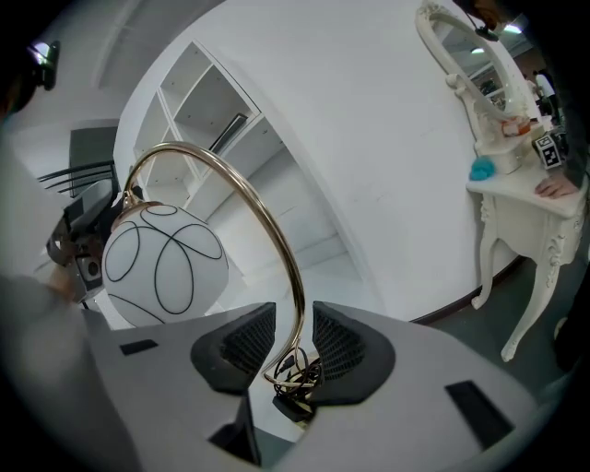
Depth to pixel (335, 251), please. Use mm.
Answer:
608
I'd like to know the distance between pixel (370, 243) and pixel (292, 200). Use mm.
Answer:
384
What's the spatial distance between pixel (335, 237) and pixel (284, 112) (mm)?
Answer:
570
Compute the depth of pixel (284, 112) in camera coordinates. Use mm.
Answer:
460
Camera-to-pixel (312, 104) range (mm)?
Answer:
425
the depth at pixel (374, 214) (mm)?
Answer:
513
